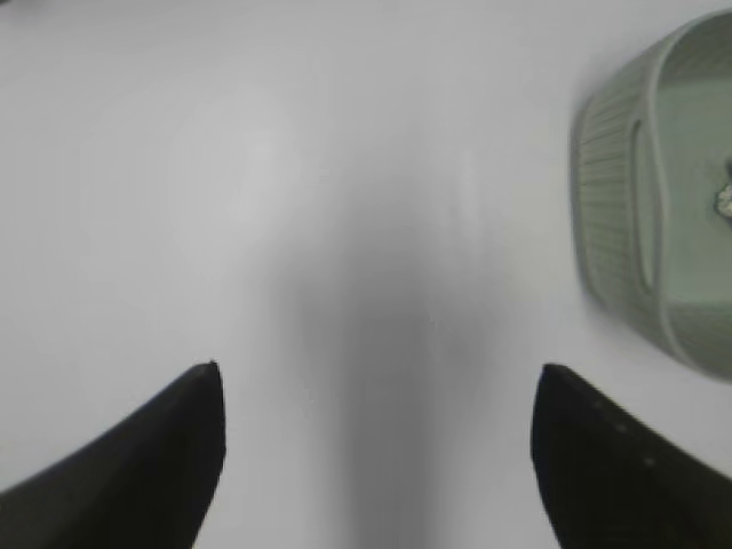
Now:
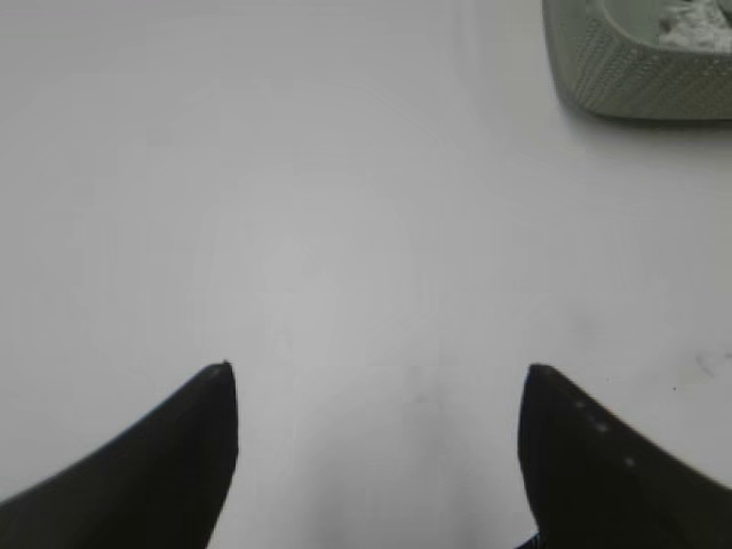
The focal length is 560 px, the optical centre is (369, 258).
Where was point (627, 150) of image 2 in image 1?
[637, 356]
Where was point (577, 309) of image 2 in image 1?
out of view
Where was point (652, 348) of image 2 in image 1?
out of view
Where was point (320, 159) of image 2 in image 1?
[246, 388]
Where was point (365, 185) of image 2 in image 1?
[304, 419]
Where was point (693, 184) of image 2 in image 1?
[711, 399]
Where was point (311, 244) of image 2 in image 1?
[241, 498]
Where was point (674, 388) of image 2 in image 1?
out of view
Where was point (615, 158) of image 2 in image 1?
[621, 367]
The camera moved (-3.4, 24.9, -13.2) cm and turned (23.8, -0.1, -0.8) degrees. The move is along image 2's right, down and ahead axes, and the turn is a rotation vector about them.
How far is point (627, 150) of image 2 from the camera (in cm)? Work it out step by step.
Same point in image 1: (637, 356)
Lens distortion: small
Corrected for the turn = (637, 356) rotated by (-23.8, 0.1, 0.8) degrees = (685, 637)
Shift in y = 637 - 150 = 487 px
Pixels from centre = 637 - 258 = 379 px
Depth = (focal length × move down - pixels from centre × move ahead) / shift = (560 × 24.9 - 379 × (-13.2)) / 487 = (13944 - (-5002.8)) / 487 = 18946.8 / 487 = 38.9 cm
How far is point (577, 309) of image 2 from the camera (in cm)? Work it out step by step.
Same point in image 1: out of view, so can't triangulate
Depth ≈ 35.2 cm
